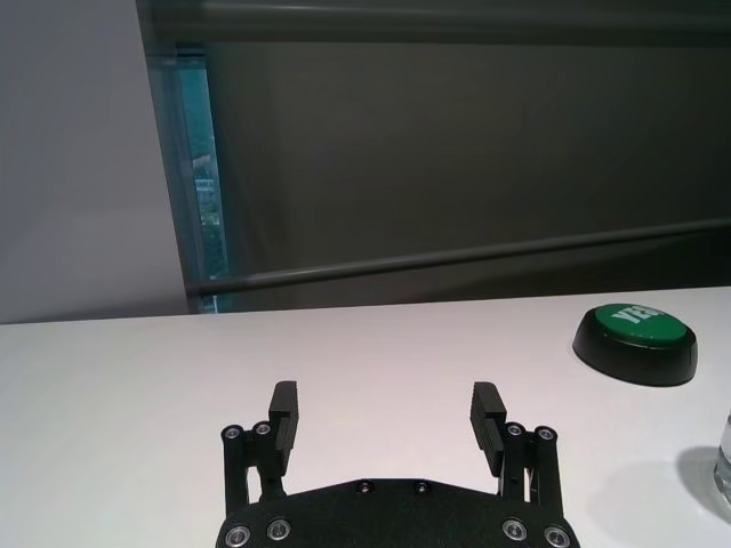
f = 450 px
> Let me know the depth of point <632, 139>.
0.994 m
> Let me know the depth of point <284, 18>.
0.566 m
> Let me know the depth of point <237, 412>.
0.316 m
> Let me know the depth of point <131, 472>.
0.265 m
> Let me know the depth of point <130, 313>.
0.495 m
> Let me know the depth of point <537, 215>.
1.012 m
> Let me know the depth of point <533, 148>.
0.954 m
